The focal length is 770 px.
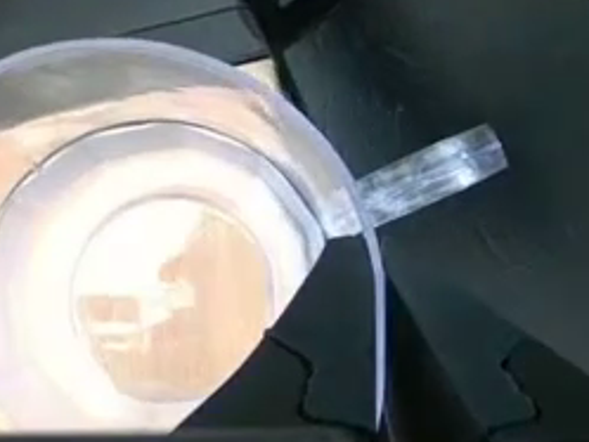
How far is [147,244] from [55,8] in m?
0.32

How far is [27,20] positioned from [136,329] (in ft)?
1.06

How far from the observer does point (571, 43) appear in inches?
13.51

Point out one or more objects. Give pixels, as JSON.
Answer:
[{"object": "handle", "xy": [429, 176]}, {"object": "cup", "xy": [112, 282]}]

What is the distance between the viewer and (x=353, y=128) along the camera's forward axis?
1.164ft

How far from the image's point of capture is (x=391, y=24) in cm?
36.5

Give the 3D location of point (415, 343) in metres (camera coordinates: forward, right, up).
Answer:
(0.079, 0.012, -0.012)

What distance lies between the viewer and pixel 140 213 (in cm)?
14.3

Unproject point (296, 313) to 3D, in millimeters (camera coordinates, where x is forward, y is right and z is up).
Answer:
(82, 0, -10)

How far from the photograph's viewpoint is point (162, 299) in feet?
0.47

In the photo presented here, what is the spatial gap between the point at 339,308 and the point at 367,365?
1.3 cm

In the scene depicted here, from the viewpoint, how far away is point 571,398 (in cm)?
6.4

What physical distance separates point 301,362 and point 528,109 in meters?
0.29

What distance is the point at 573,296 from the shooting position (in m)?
0.31

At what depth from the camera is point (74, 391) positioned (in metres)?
0.14
